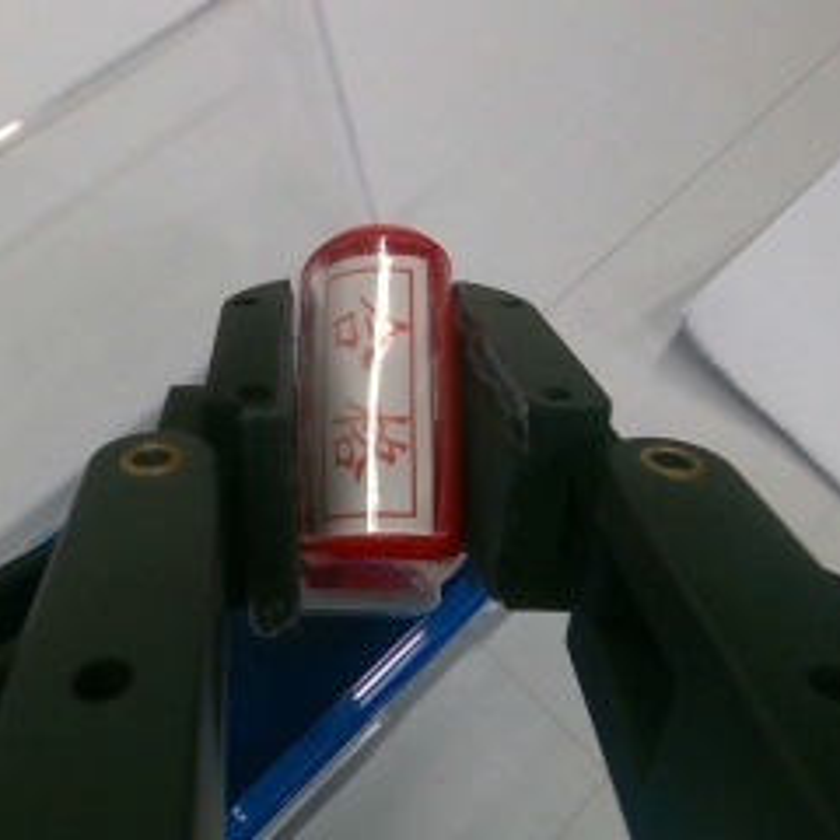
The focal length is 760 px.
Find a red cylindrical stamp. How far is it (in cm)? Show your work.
Pixel: (376, 351)
Edges: (374, 225), (383, 586)
Size in pixels = sqrt((383 - 374)**2 + (586 - 225)**2) = 361 px
Real size ~ 5.0 cm
Distance = focal length * real size / size in pixels = 760 * 5.0 / 361 = 10.5 cm
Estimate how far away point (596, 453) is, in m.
0.083
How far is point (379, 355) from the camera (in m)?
0.102
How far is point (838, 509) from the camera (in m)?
0.197
